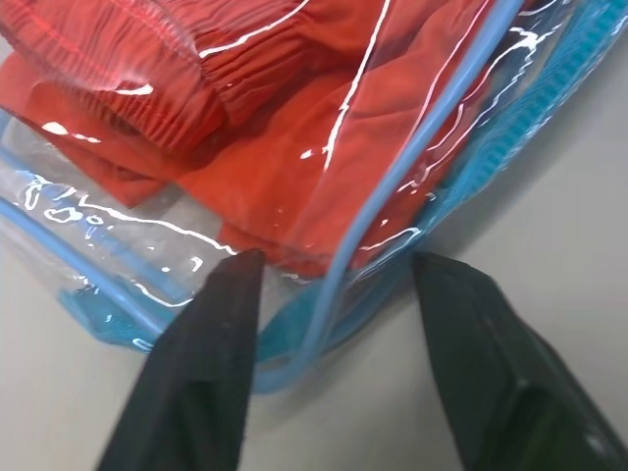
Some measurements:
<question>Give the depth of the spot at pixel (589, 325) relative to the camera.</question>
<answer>Estimated at 8.8 cm.</answer>
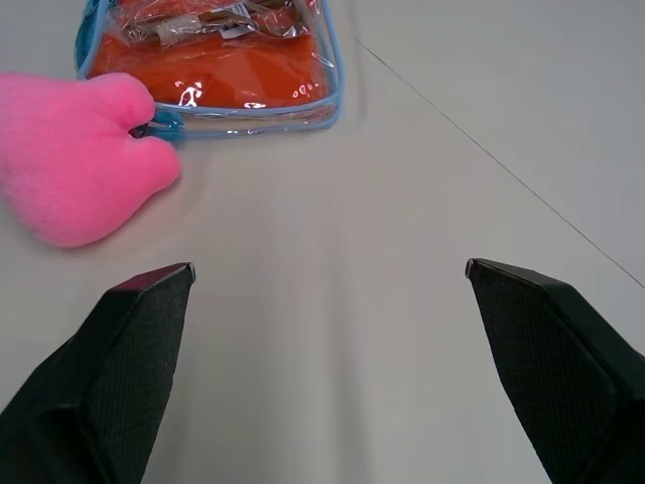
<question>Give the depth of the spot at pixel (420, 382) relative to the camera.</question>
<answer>Estimated at 20.0 cm.</answer>
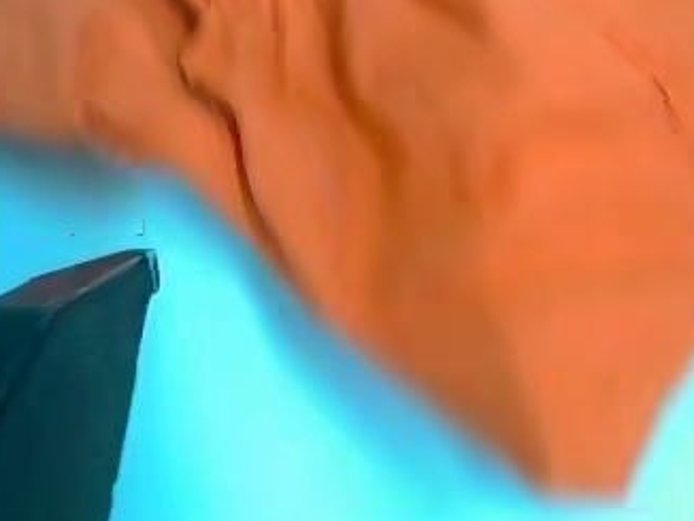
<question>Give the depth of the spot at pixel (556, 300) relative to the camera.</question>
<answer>Estimated at 17.7 cm.</answer>
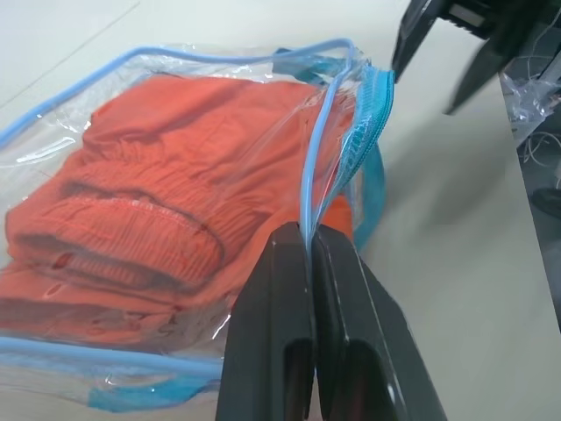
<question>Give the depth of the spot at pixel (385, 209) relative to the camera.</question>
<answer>Estimated at 21.2 cm.</answer>
